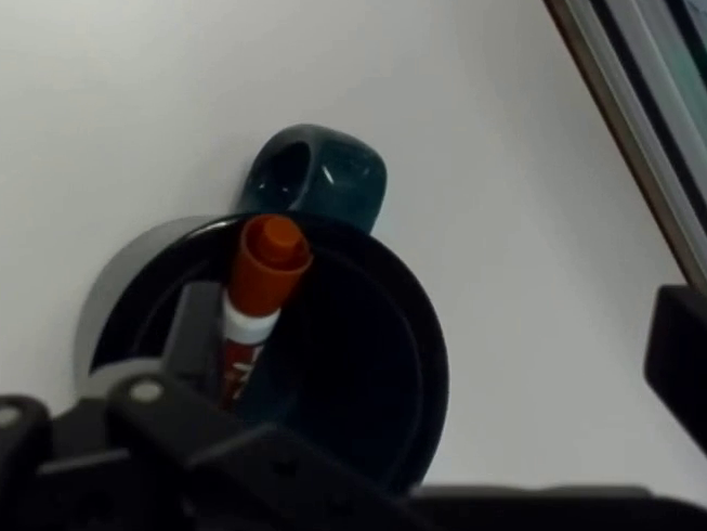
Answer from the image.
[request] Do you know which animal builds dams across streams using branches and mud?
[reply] The beaver
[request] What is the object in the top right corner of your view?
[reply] A strip with brown, silver and black edges
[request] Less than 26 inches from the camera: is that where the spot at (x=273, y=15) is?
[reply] Yes
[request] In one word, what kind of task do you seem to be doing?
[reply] Pick-and-place
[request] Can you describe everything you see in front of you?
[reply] I see a dark teal mug on a pale surface, with an orange-capped marker standing in it. Black gripper parts show along the bottom and at the right edge. A strip with brown, silver and black edges crosses the top right corner.
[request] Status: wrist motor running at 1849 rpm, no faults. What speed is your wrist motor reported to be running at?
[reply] My wrist motor is running at 1849 rpm.
